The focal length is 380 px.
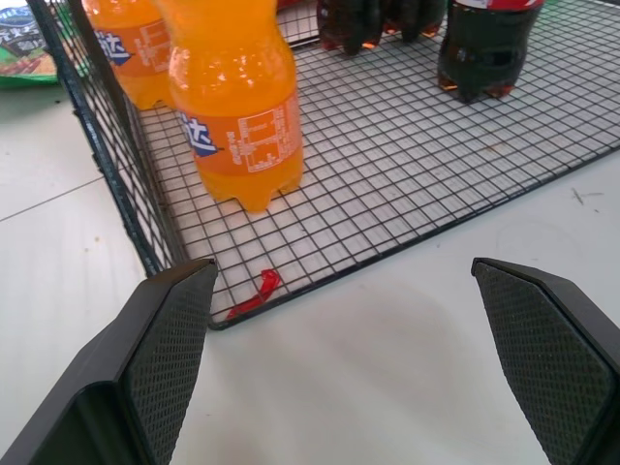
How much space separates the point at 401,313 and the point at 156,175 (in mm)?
180

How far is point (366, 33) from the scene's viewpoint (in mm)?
322

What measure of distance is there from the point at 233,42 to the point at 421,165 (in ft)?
0.444

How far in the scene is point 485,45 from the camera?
0.805ft

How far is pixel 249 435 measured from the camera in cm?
14.3

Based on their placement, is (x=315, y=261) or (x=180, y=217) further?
(x=180, y=217)

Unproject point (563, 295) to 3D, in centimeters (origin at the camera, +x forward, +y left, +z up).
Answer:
(7.3, -4.9, -1.2)

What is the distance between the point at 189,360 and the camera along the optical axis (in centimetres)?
8.3

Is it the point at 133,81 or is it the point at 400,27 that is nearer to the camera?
the point at 133,81

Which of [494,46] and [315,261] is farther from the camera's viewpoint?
[494,46]

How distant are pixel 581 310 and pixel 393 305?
0.360 ft

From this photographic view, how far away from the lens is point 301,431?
14.2cm

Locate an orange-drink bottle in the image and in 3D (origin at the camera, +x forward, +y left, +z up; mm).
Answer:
[237, 108], at (172, 32, 57)

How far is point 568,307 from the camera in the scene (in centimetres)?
6.9

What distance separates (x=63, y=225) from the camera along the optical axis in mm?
228

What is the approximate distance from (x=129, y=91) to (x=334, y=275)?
0.222 metres

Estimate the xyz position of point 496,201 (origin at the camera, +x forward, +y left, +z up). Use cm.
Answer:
(21.3, -10.4, 1.8)

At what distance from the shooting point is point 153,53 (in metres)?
0.269
